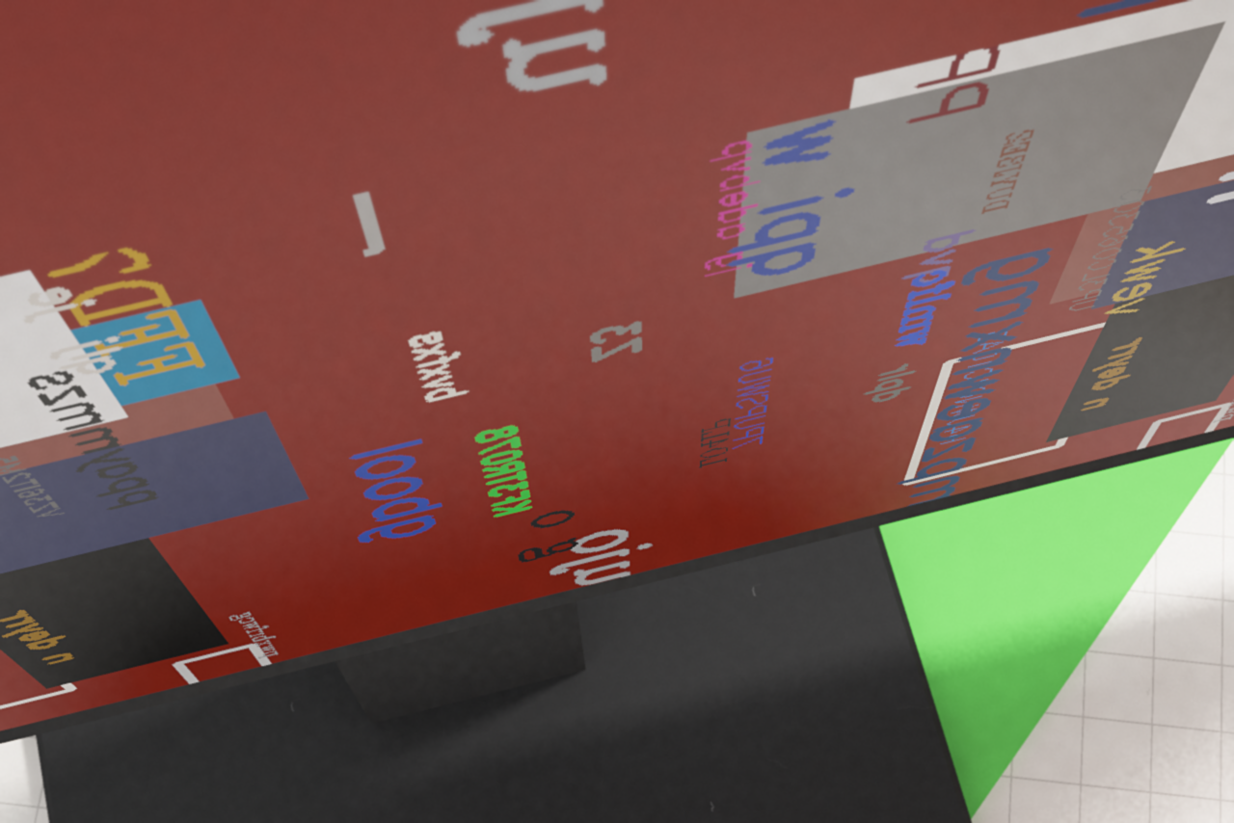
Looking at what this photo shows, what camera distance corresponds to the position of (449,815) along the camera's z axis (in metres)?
0.51

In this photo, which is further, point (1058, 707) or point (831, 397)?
point (1058, 707)

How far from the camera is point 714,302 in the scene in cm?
30.2

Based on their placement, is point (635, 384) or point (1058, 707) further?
point (1058, 707)

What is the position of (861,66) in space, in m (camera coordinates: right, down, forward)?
(0.029, -0.041, 0.247)

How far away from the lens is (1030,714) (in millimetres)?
525

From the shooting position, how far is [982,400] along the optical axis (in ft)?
1.22

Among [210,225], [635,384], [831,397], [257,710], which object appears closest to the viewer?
[210,225]

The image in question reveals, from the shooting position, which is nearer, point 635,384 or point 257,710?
point 635,384

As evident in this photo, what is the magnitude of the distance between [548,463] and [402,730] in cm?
18.9

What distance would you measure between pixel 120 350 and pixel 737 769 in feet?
0.91

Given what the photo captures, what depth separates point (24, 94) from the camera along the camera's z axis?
209mm

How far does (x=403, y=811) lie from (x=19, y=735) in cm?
11.9

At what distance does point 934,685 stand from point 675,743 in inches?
2.72

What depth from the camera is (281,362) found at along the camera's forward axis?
0.931 feet

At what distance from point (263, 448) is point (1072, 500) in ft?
0.96

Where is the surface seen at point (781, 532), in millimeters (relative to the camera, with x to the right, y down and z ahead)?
(33, 24, 418)

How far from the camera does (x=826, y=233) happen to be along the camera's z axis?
0.949ft

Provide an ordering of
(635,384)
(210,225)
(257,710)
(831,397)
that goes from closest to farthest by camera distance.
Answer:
(210,225)
(635,384)
(831,397)
(257,710)

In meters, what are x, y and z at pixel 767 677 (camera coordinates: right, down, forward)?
(0.038, 0.067, 0.520)

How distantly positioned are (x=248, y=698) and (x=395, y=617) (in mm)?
129

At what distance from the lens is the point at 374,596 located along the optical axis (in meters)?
0.39

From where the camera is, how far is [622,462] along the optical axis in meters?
0.35
